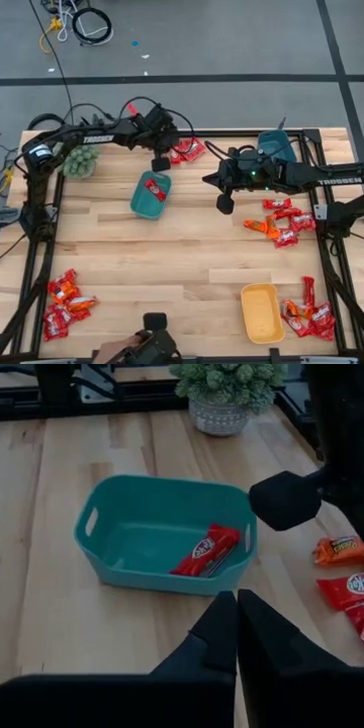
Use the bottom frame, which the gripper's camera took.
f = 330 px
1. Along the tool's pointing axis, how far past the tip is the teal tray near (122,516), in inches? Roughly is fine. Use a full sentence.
The fingertips would draw level with the teal tray near (122,516) after a forward move of 10 in.
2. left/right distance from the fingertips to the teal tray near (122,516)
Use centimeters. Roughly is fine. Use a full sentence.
To be in line with the teal tray near (122,516), the fingertips should slide 9 cm left.
